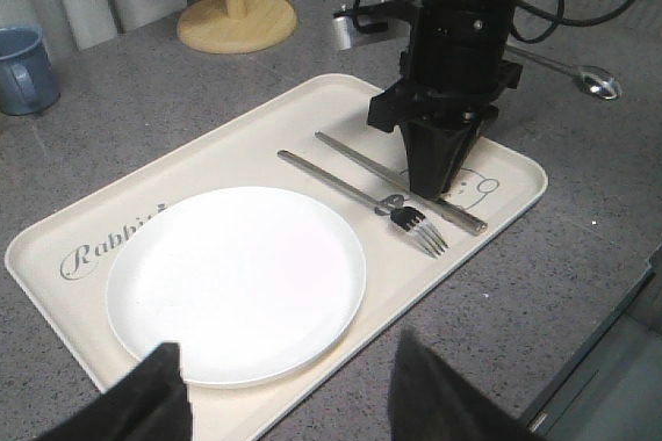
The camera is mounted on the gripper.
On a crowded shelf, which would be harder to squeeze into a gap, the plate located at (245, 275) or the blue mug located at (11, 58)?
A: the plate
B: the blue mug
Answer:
A: the plate
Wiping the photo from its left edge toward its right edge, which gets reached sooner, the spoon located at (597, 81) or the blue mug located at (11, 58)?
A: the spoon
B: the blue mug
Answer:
B: the blue mug
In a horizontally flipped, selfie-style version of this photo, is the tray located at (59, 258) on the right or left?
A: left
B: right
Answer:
B: right
